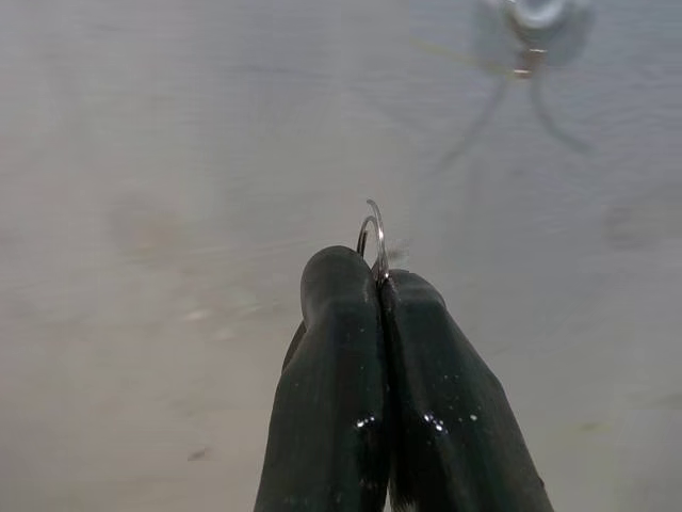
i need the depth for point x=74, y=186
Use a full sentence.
The distance between the lens and point x=74, y=186 is 27.9 centimetres.

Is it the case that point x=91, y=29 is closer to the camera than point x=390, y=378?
no

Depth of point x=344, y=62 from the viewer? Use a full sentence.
The distance between the lens and point x=344, y=62 is 24.5 centimetres.

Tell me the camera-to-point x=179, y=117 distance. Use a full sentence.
Along the camera's viewing axis, point x=179, y=117 is 25.9 centimetres out.

